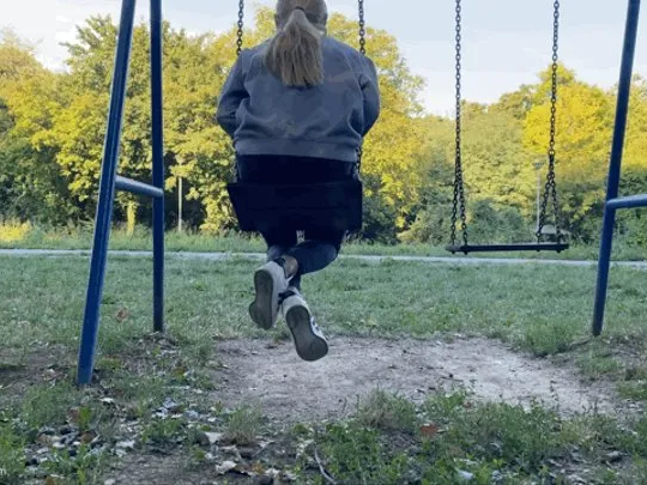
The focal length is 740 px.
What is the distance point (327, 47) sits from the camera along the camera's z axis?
134 inches

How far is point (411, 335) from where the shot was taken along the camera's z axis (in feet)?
18.4

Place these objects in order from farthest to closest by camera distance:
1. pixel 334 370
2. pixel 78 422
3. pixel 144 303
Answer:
pixel 144 303, pixel 334 370, pixel 78 422

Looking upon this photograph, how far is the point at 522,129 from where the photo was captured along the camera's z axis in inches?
706

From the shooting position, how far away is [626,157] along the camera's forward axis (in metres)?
18.8

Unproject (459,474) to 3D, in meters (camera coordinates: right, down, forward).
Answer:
(0.47, 0.81, 2.58)

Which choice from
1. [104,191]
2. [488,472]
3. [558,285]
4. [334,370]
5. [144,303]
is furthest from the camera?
[558,285]

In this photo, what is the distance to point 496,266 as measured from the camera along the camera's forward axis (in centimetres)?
1209

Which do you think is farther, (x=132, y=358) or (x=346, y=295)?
(x=346, y=295)

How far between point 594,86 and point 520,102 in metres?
2.16

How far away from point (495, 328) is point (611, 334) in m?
1.01

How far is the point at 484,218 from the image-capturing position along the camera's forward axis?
16.2 m

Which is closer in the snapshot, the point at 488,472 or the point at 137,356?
the point at 488,472

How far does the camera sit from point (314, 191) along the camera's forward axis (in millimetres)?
3252

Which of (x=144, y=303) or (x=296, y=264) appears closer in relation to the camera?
(x=296, y=264)

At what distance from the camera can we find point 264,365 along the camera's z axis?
175 inches

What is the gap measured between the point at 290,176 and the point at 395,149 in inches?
490

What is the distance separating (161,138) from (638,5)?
10.3 ft

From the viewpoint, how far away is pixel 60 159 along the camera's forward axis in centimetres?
2400

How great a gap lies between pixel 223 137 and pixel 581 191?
8745mm

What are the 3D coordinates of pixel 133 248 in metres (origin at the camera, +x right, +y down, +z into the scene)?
(-4.06, 0.13, 15.70)

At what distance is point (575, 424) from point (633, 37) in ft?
9.16

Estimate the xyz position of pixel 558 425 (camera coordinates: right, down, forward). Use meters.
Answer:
(1.03, 0.80, 3.22)
